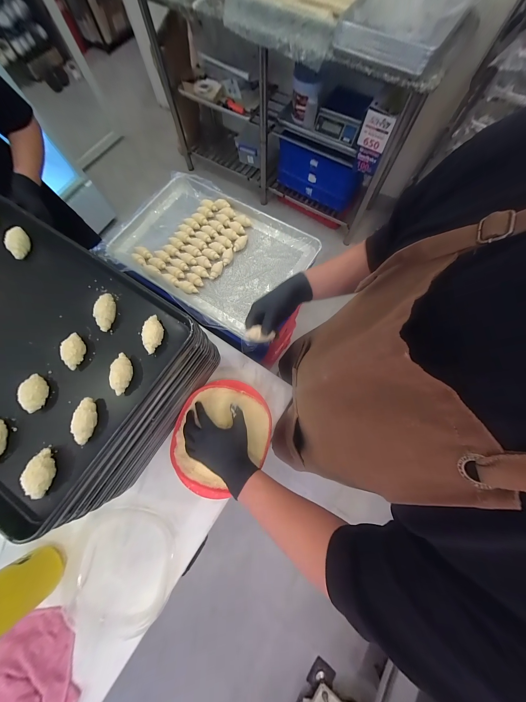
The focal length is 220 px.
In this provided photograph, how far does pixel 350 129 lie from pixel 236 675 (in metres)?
3.121

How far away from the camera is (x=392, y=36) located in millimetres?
828

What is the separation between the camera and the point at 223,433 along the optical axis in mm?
427

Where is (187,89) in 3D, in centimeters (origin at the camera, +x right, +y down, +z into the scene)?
(-54.5, -189.0, 160.6)

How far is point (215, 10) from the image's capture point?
113.6 cm

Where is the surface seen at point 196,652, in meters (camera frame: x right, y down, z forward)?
(-0.341, 1.545, 1.139)

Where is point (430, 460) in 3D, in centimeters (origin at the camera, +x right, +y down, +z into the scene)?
(13.4, 8.7, 17.7)

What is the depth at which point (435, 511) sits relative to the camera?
0.563ft

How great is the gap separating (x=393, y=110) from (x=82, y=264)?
1.528 meters

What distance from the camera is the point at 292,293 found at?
466 millimetres

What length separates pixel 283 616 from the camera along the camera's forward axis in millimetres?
1219

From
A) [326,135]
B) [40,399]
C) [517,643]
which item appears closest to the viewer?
[517,643]

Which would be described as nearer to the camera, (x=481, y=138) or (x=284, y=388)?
(x=481, y=138)

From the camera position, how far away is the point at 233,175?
79.36 inches

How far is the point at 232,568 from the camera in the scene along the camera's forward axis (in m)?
1.292

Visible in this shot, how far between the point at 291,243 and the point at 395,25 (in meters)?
0.932

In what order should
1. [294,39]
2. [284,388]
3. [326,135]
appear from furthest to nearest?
[326,135]
[294,39]
[284,388]

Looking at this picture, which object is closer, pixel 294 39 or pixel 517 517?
pixel 517 517

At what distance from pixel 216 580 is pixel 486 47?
3.165 meters

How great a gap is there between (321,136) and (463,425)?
197.0cm

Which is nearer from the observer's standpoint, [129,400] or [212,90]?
[129,400]

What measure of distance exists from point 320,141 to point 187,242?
1.406m

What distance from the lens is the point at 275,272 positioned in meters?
0.710
